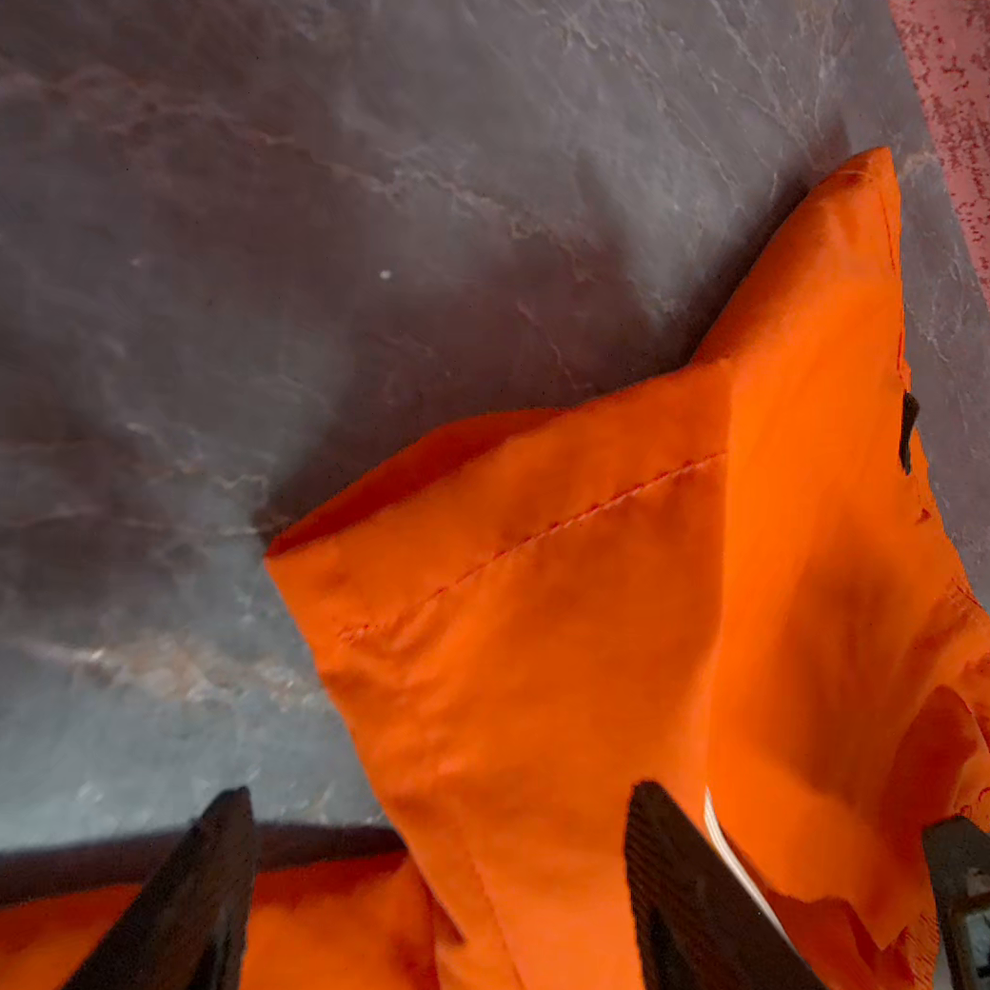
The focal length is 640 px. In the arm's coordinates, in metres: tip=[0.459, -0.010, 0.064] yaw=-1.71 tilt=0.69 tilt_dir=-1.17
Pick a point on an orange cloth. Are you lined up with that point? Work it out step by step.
Orange cloth: at (684, 541)
Where the gripper would land if it went straight down: (289, 683)
Gap right in the picture ≈ 0.072 m
Gap up in the picture ≈ 0.027 m
Picture right, in the arm's axes = (cos(yaw), sin(yaw)) = (cos(-1.71), sin(-1.71)) = (-0.139, -0.990)
Picture up, in the arm's axes = (-sin(yaw), cos(yaw)) = (0.990, -0.139)
Move = gap right × picture right + gap up × picture up = 0.072 × (-0.139, -0.990) + 0.027 × (0.990, -0.139) = (0.017, -0.075) m
Target = tip + move = (0.459, -0.010) + (0.017, -0.075) = (0.476, -0.085) m
Distance to move = √(0.017² + (-0.075)²) = 0.077 m
Lined up (within 0.02 m)? 0.077 ≥ 0.02, so no
